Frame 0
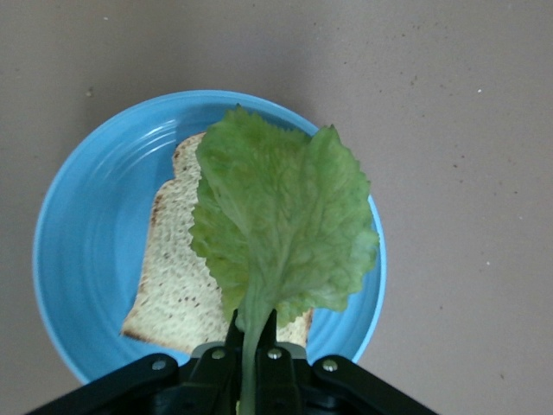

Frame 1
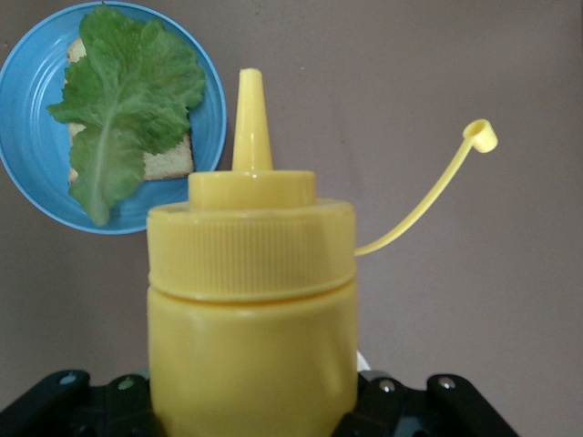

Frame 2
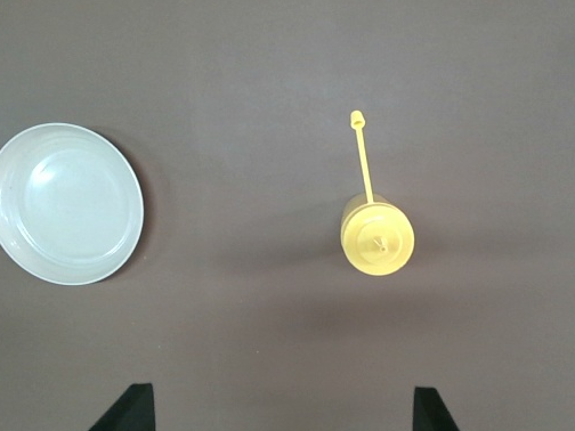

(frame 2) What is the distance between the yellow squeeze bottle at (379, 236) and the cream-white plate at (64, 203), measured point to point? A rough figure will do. About 41 cm, straight-line.
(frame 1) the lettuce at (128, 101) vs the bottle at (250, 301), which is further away The lettuce, I'd say.
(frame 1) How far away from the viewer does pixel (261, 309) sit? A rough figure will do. Estimated at 8 cm.
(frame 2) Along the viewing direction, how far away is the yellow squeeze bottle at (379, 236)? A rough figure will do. 37 cm or so.
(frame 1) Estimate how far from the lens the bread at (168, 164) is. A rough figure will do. 31 cm or so.
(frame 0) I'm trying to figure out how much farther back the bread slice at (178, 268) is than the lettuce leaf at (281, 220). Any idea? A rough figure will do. 5 cm more distance.
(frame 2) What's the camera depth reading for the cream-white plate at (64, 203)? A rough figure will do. Its depth is about 57 cm.
